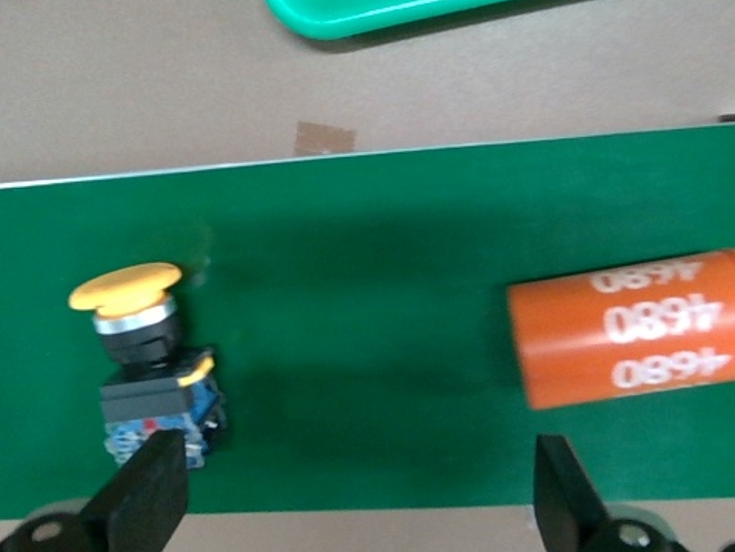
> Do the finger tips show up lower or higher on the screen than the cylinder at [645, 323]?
lower
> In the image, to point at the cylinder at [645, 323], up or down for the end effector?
up
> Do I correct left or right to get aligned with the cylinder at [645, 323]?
right
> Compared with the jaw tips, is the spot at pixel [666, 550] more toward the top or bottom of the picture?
bottom
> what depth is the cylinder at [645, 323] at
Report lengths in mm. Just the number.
202
